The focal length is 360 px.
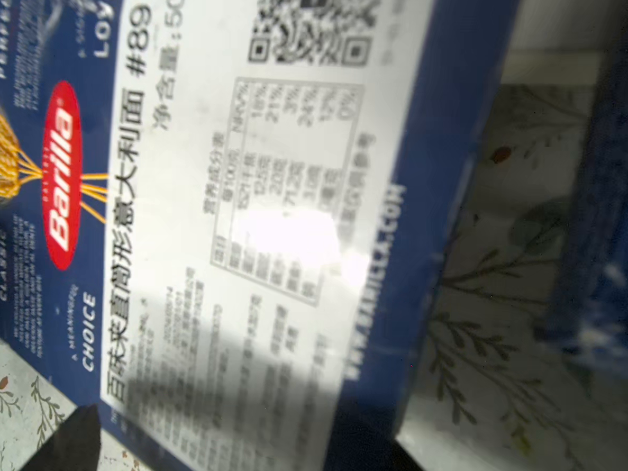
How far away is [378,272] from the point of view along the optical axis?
6.5cm

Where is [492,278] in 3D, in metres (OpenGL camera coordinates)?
(0.069, -0.016, -0.170)

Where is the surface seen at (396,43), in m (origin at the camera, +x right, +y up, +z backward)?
(0.012, 0.028, -0.059)

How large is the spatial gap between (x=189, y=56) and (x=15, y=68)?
2.86 inches

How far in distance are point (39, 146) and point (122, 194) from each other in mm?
40

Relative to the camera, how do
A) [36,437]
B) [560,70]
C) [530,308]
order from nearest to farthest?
1. [560,70]
2. [530,308]
3. [36,437]

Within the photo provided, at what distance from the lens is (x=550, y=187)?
0.567 feet

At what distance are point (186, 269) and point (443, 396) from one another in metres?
0.128

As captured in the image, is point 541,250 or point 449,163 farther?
point 541,250

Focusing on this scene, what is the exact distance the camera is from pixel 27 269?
0.336ft

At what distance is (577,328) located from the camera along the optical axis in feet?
0.247

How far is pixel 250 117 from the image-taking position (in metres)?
0.068

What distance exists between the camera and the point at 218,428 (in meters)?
0.081

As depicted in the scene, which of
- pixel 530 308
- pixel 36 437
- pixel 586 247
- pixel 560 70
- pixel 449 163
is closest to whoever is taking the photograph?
pixel 449 163

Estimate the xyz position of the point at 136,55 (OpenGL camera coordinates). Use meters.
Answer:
(-0.041, 0.040, -0.075)

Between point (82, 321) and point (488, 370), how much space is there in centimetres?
15.2

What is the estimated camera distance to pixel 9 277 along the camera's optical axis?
10.8cm

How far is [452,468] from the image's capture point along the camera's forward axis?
15.9 centimetres

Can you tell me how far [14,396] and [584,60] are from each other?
0.346 m

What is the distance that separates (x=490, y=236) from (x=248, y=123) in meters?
0.136

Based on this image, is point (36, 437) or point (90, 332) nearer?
point (90, 332)

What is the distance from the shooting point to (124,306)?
0.087 m

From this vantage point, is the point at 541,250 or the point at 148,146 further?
the point at 541,250
